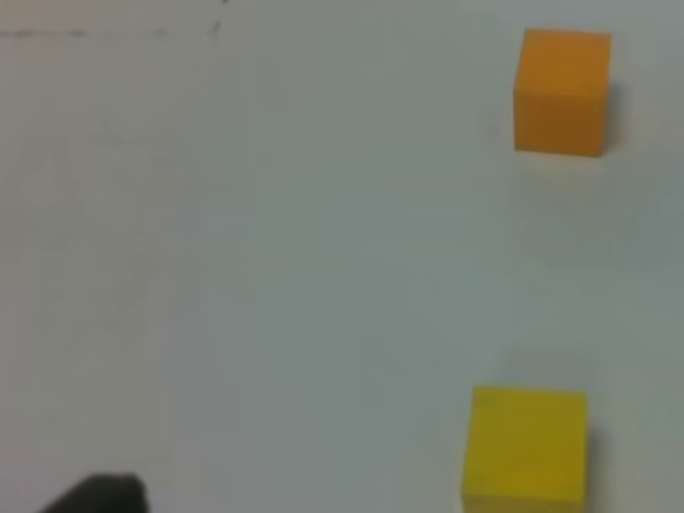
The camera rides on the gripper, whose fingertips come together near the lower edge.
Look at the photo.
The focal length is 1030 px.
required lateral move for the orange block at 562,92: Right
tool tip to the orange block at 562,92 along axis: 0.26 metres
